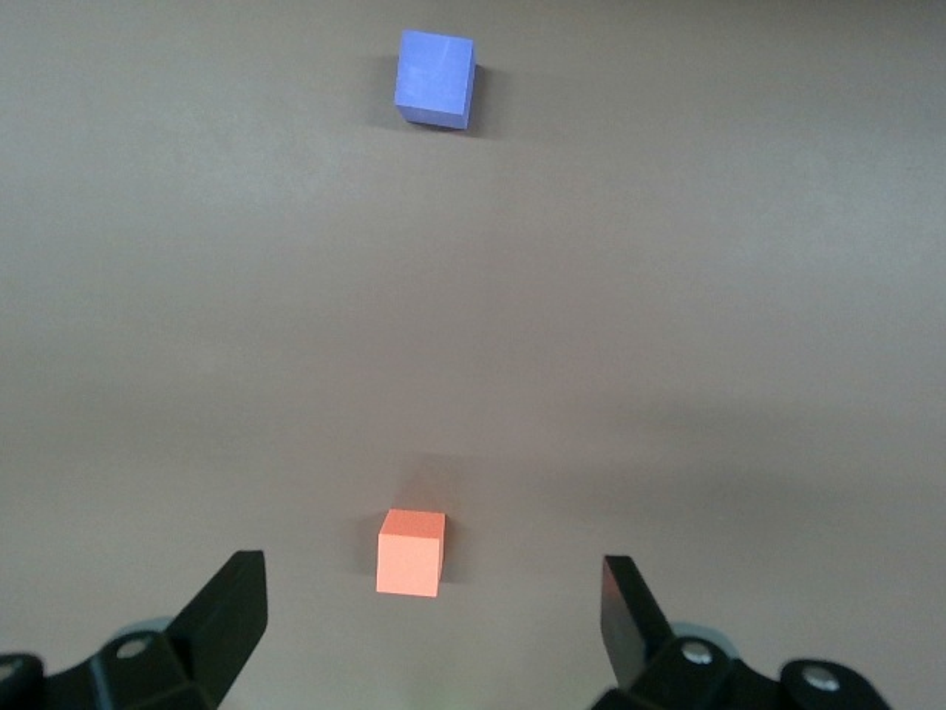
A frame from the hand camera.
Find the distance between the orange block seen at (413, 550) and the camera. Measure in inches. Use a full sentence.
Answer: The distance from the camera to the orange block seen at (413, 550) is 22.1 inches.
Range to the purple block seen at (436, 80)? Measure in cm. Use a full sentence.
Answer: In camera coordinates, the purple block seen at (436, 80) has a depth of 48.2 centimeters.
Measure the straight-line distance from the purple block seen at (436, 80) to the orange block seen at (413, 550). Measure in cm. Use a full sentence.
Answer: A string stretched from the purple block seen at (436, 80) to the orange block seen at (413, 550) would measure 43.2 centimeters.
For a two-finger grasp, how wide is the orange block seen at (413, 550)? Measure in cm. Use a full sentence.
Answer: For the orange block seen at (413, 550), the width is 6.6 centimeters.
